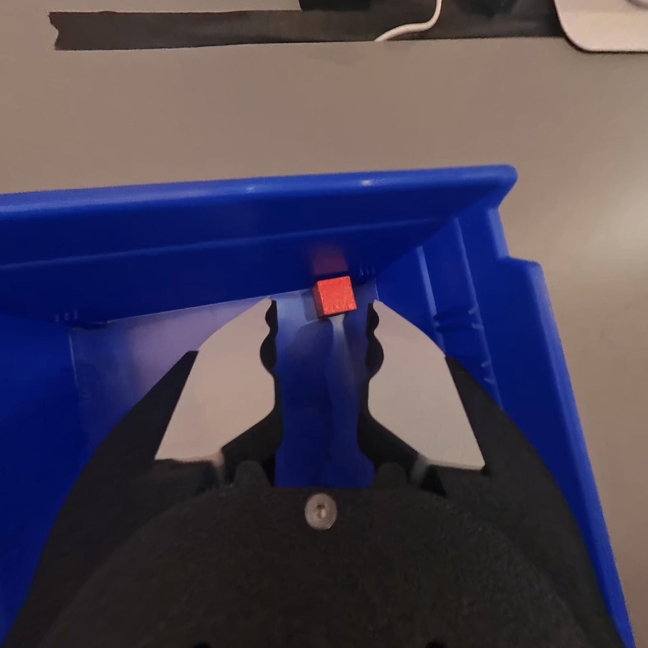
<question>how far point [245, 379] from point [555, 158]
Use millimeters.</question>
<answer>Approx. 313 millimeters.</answer>
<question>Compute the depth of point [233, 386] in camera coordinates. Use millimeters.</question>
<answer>Approx. 79 millimeters.</answer>
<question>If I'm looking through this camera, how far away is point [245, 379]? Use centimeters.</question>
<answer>Approx. 8.2 centimeters.</answer>
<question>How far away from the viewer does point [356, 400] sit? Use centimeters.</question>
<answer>Approx. 17.9 centimeters.</answer>
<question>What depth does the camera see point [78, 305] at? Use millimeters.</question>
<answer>Approx. 123 millimeters.</answer>
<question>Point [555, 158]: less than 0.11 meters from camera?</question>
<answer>No.</answer>
